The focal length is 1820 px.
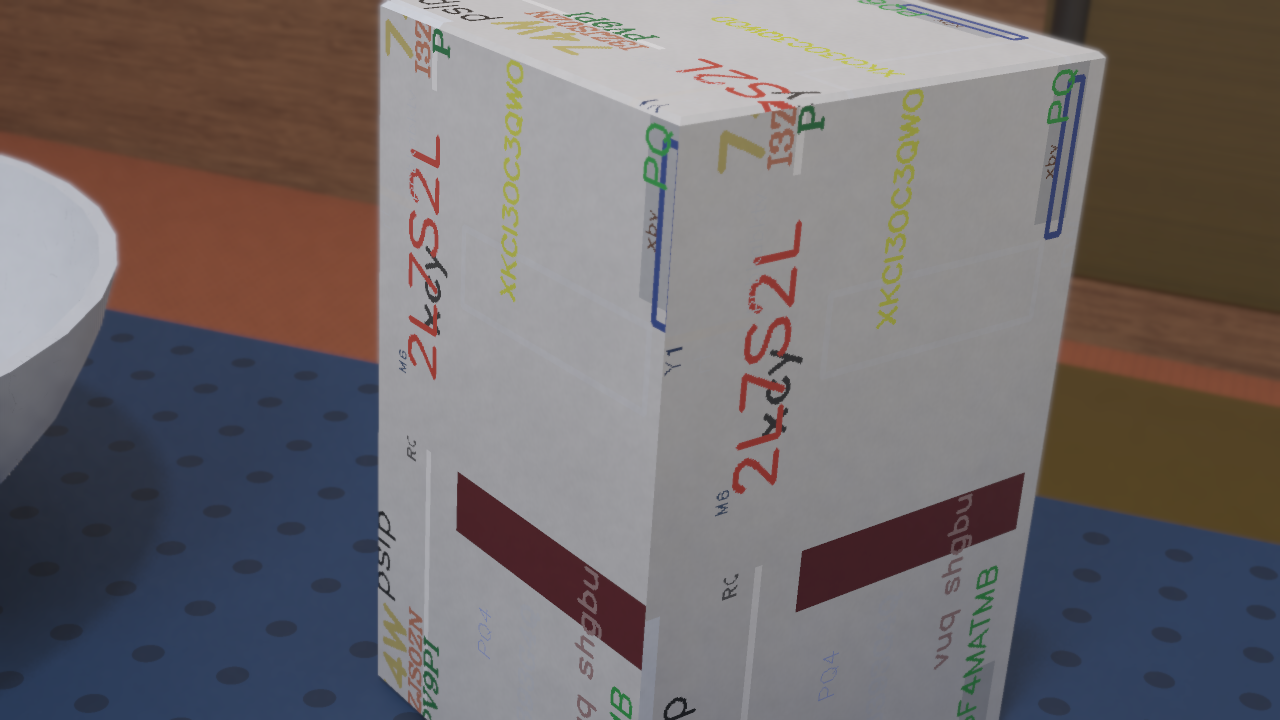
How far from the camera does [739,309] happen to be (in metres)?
0.223

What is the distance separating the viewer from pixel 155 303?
2.769 metres

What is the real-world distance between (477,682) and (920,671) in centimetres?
6.7

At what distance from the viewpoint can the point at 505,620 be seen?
26.1cm

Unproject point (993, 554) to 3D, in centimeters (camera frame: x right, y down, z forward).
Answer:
(5.4, 2.9, 27.6)

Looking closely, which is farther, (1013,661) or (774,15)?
(1013,661)

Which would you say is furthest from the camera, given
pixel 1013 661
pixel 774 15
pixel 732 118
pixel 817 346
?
pixel 1013 661

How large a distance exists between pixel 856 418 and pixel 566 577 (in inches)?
1.75

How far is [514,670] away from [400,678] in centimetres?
3.6

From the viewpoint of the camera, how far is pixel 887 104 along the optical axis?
0.745 feet

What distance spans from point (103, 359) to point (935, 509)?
0.717 feet

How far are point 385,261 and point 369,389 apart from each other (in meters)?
0.137

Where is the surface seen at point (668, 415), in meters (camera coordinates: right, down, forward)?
(0.003, 0.007, 0.222)

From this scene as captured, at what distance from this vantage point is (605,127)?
0.715 feet

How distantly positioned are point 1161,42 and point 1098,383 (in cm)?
28.6

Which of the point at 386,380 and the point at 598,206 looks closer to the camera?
the point at 598,206

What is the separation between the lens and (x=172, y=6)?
327.2cm

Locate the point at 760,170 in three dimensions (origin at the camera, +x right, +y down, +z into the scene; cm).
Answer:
(1.4, -2.3, 21.7)

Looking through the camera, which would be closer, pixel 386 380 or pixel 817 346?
pixel 817 346

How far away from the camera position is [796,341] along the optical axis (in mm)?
232

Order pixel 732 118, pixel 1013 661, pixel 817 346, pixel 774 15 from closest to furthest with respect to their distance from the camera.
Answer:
pixel 732 118 < pixel 817 346 < pixel 774 15 < pixel 1013 661

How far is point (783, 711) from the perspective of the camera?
25.7cm

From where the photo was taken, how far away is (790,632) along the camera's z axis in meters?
0.252
